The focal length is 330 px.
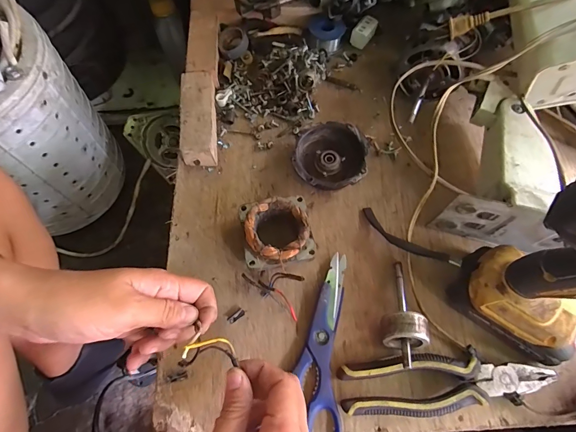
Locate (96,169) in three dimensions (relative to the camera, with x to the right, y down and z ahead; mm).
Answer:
(-357, -87, 625)

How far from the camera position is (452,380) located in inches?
12.73

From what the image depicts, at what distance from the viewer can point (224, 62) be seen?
47.2 cm

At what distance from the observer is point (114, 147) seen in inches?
27.49

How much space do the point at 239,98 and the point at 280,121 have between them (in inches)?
2.65

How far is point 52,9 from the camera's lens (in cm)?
65.8

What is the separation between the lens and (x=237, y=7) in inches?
18.75

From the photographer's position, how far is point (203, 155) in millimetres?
401

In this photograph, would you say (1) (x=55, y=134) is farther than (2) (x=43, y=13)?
No

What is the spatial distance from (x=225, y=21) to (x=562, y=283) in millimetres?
509

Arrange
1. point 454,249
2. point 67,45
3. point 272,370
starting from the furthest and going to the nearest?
point 67,45
point 454,249
point 272,370

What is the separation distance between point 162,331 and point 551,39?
1.533 feet

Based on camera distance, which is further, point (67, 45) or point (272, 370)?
point (67, 45)

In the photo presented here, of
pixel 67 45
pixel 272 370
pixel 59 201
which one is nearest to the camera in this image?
pixel 272 370

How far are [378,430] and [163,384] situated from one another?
0.682 ft

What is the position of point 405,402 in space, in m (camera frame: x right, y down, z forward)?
(0.107, 0.170, 0.306)

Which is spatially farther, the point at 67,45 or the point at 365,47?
the point at 67,45

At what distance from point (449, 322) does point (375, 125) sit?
263mm

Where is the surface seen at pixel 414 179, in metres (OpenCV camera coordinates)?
(0.157, -0.045, 0.416)

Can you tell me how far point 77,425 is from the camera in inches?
23.33

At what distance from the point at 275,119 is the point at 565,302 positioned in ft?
1.215

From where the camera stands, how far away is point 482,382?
0.310m

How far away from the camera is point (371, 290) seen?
36.3 cm
